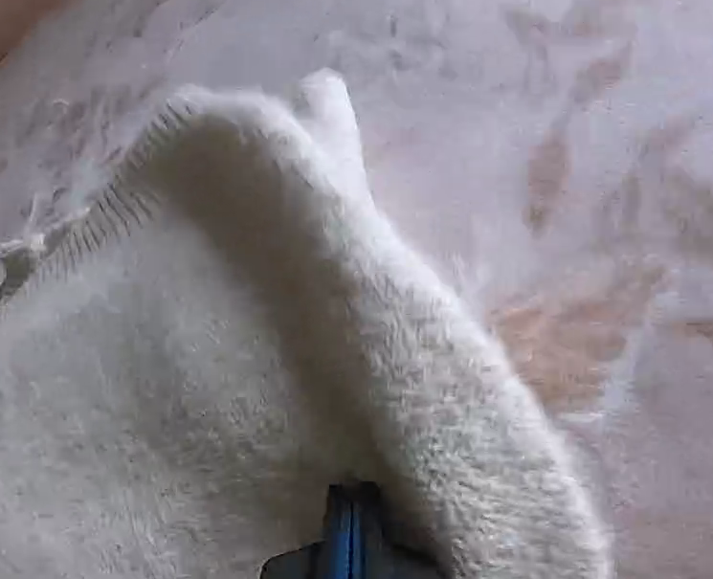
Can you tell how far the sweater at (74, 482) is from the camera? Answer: 15.4 centimetres.
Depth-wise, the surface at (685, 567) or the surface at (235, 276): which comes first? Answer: The surface at (685, 567).
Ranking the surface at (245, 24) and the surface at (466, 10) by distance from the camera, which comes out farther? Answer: The surface at (245, 24).
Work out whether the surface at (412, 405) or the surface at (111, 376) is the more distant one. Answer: The surface at (111, 376).
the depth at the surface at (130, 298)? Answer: 17.2 centimetres.
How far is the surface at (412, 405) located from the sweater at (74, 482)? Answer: 11.1 centimetres.
